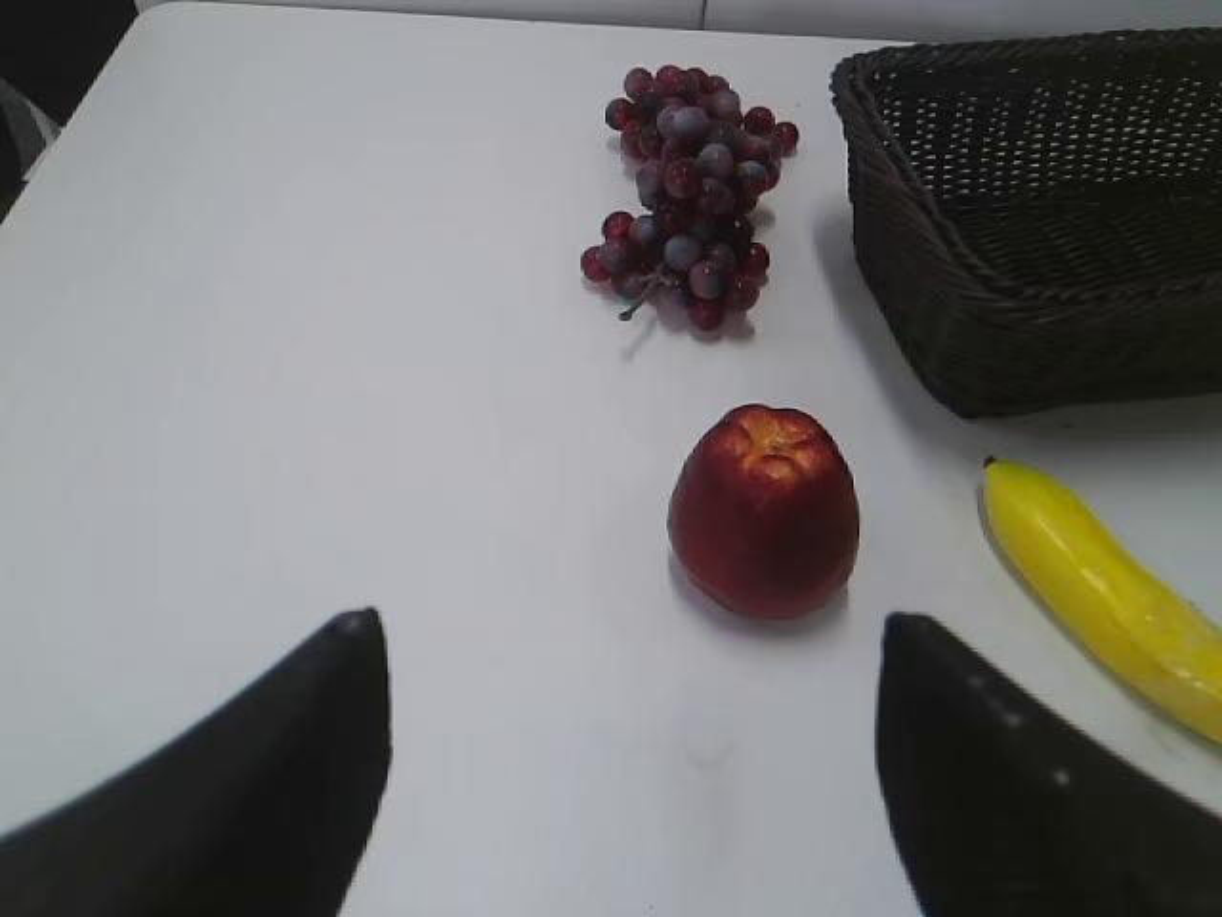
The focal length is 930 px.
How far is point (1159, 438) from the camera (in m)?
0.471
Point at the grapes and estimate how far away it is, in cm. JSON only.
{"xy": [692, 191], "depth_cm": 46.7}
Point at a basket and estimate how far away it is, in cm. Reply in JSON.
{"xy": [1032, 213], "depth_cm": 54.3}
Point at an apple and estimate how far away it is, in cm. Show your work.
Position in the image: (764, 512)
Opposite edges: (752, 618), (778, 410)
Size in pixels = √((778 - 752)² + (618 - 410)²) = 210 px
Real size ≈ 8.1 cm
Distance from the camera = focal length × real size / size in pixels = 930 × 8.1 / 210 = 35.9 cm
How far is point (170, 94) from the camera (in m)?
0.578
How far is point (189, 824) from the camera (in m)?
0.073
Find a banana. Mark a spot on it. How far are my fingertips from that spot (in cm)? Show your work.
Where the fingertips would meet: pixel (633, 685), depth ≈ 12.0 cm
Banana: pixel (1108, 591), depth ≈ 36.1 cm
Forward = object depth - fingertip depth = 36.1 - 12.0 = 24.1 cm
Right of the fingertips ≈ 18.6 cm
Down from the fingertips ≈ 2.8 cm
Total distance = √(forward² + right² + down²) = √(24.1² + 18.6² + 2.8²) = 30.6 cm
